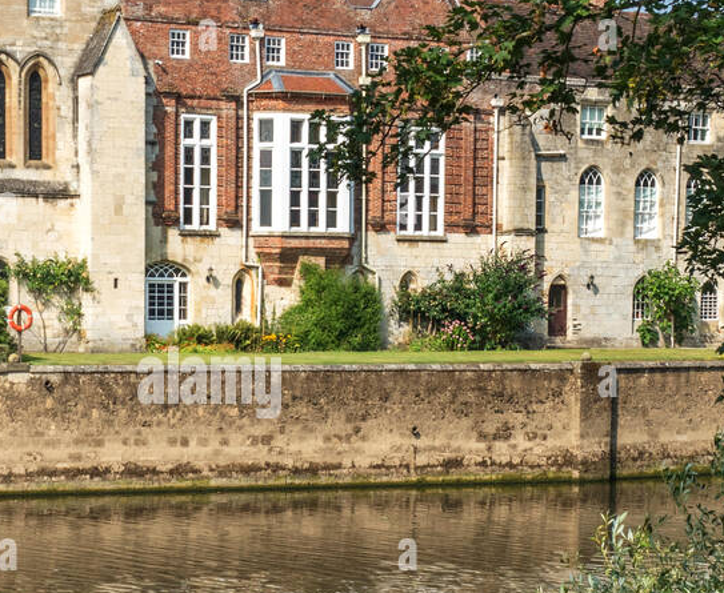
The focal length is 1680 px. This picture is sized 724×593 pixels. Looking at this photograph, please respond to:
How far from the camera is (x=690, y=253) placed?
11587 millimetres

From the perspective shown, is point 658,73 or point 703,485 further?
point 703,485

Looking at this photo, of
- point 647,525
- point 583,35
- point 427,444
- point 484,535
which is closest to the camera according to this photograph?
point 647,525

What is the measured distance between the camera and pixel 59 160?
1728 inches

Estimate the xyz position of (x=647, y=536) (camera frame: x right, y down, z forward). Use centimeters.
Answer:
(216, 182, 1289)

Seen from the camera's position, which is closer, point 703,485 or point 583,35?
point 703,485

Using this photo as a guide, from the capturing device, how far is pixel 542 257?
51.8 meters

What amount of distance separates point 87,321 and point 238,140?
685 centimetres

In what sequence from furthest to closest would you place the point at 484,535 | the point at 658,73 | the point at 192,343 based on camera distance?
the point at 192,343 > the point at 484,535 > the point at 658,73

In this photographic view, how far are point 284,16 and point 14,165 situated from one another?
31.1ft

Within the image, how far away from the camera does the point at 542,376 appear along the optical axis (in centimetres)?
3804

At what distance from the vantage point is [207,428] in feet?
113

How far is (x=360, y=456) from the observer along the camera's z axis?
35.9m

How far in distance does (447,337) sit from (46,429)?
56.7 feet

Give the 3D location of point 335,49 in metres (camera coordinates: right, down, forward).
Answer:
(-0.80, -7.04, 49.19)

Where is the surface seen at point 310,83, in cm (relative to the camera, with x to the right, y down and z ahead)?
(-145, -582, 4685)

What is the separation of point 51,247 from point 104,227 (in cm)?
148

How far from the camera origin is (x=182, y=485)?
112 ft

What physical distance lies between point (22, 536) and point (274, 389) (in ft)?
26.4

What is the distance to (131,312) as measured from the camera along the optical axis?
1727 inches

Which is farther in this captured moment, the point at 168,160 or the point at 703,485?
the point at 168,160

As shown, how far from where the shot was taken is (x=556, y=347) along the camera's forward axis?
169ft

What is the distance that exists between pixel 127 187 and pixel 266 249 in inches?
172
